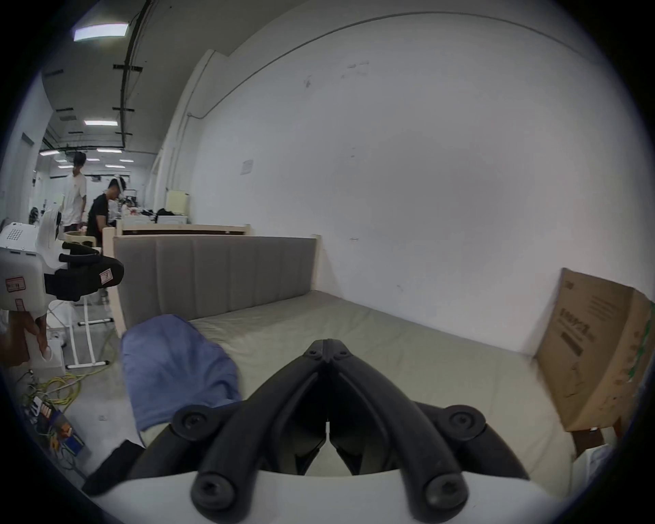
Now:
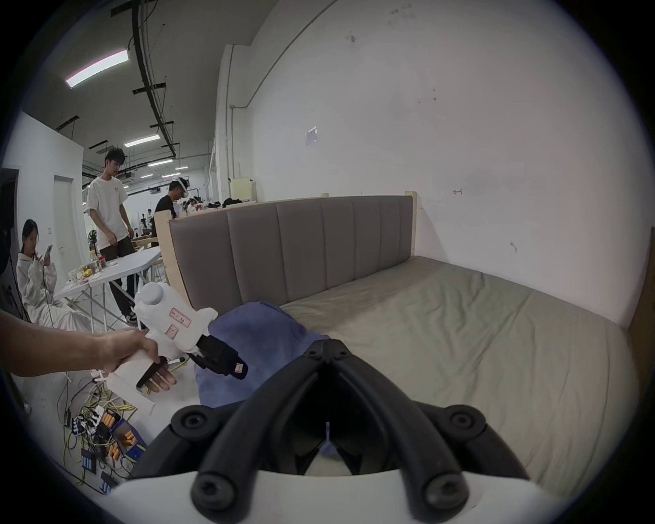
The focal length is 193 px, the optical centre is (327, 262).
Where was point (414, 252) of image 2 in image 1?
[314, 287]
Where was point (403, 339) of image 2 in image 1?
[276, 354]
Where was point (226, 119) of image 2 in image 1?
[180, 125]
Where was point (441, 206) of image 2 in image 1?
[340, 250]
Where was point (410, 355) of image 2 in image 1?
[279, 365]
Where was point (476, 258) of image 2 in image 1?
[366, 295]
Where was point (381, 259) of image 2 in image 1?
[280, 290]
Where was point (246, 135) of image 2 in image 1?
[193, 147]
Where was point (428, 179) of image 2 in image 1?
[333, 225]
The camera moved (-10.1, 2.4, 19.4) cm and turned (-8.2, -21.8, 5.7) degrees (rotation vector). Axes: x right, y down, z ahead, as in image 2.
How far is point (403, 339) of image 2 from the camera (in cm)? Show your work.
In image 1: (276, 354)
Lens distortion: too large to triangulate
Depth by eye ≈ 45.3 cm
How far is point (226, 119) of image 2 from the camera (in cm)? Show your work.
In image 1: (180, 125)
Lens distortion: too large to triangulate
Depth by eye ≈ 310.0 cm
